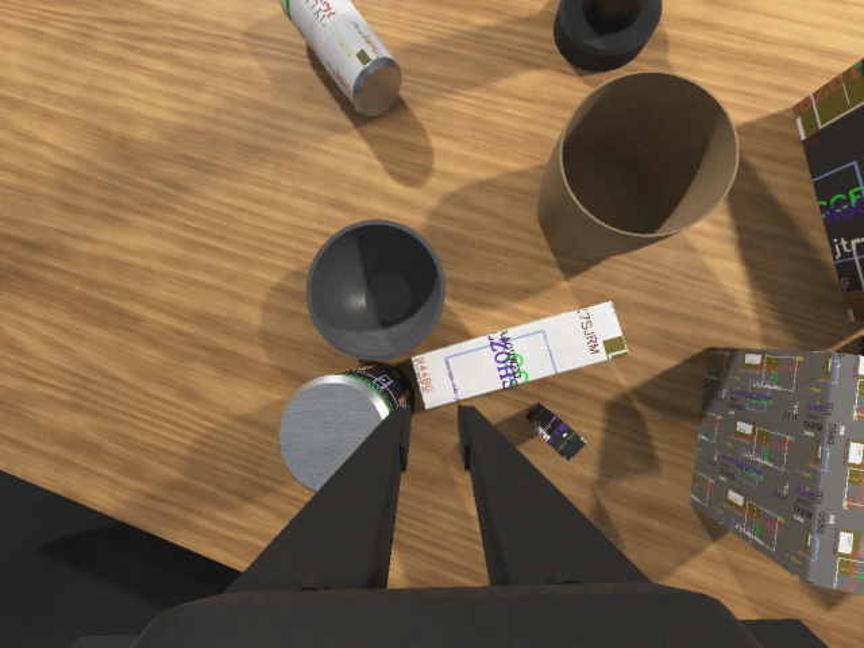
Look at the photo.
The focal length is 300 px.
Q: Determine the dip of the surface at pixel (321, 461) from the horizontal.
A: 0 deg
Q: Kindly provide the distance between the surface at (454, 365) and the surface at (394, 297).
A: 0.101 m
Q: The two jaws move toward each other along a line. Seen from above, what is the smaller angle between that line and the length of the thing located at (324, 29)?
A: 56 deg
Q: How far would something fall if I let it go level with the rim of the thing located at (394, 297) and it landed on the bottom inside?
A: 0.050 m
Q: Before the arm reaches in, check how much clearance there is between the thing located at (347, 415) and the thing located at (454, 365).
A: 0.015 m
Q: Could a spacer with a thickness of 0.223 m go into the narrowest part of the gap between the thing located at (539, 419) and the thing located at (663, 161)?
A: No
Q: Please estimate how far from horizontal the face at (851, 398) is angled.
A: 0 deg
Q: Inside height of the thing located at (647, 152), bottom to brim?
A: 0.082 m
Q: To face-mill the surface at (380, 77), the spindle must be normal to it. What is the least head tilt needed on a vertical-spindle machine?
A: 90 deg
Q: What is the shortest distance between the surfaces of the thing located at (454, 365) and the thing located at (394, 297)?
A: 0.005 m
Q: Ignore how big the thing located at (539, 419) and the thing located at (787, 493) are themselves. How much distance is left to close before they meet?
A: 0.122 m
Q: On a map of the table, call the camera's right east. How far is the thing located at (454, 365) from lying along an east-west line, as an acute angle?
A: 16 deg
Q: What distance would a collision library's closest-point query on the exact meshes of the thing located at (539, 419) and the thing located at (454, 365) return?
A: 0.033 m
